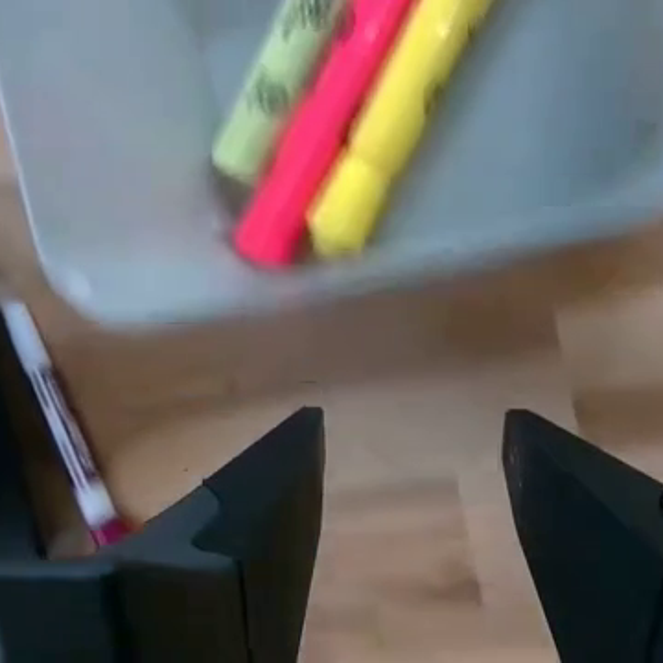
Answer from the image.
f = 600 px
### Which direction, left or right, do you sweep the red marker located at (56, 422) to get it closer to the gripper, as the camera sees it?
right

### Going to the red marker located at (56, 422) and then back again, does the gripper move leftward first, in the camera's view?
yes

